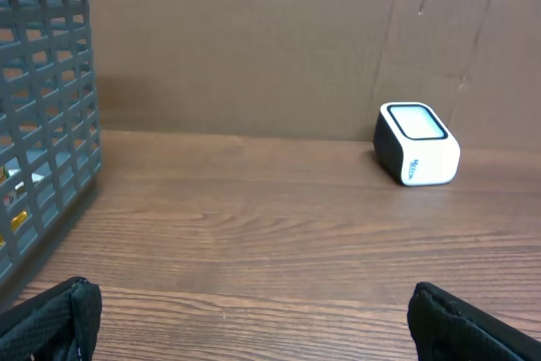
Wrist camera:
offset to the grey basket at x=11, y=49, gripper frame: left 17.5 centimetres, up 5.5 centimetres and forward 18.2 centimetres
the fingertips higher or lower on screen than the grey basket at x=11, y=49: lower
